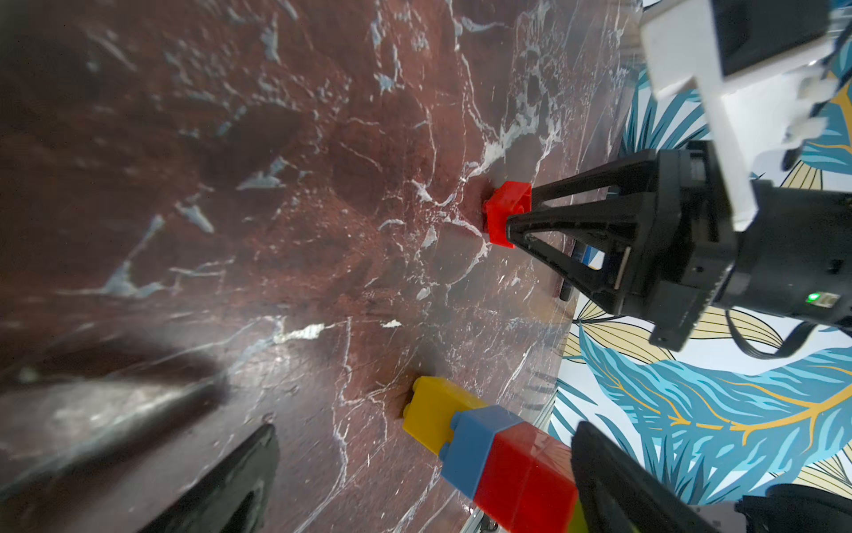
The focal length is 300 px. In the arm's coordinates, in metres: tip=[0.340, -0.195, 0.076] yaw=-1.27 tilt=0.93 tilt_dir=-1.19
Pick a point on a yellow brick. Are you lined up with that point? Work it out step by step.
Yellow brick: at (433, 411)
Going straight down, the gripper lands at: (317, 359)
Offset right in the picture ≈ 0.055 m
Offset up in the picture ≈ -0.062 m
Picture right, in the arm's axes = (cos(yaw), sin(yaw)) = (cos(-1.27), sin(-1.27)) = (0.296, -0.955)
Picture up, in the arm's axes = (-sin(yaw), cos(yaw)) = (0.955, 0.296)
Move = offset right × picture right + offset up × picture up = 0.055 × (0.296, -0.955) + (-0.062) × (0.955, 0.296) = (-0.043, -0.071) m
Target = tip + move = (0.340, -0.195) + (-0.043, -0.071) = (0.297, -0.266) m
Length of the move = √((-0.043)² + (-0.071)²) = 0.083 m
Lined up (within 0.02 m)? 0.083 ≥ 0.02, so no
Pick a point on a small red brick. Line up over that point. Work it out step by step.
Small red brick: at (505, 214)
Going straight down, the gripper lands at: (317, 359)
Offset right in the picture ≈ 0.135 m
Offset up in the picture ≈ 0.034 m
Picture right, in the arm's axes = (cos(yaw), sin(yaw)) = (cos(-1.27), sin(-1.27)) = (0.296, -0.955)
Picture up, in the arm's axes = (-sin(yaw), cos(yaw)) = (0.955, 0.296)
Move = offset right × picture right + offset up × picture up = 0.135 × (0.296, -0.955) + 0.034 × (0.955, 0.296) = (0.072, -0.119) m
Target = tip + move = (0.340, -0.195) + (0.072, -0.119) = (0.412, -0.314) m
Length of the move = √(0.072² + (-0.119)²) = 0.139 m
Lined up before the move (within 0.02 m)? 0.139 ≥ 0.02, so no
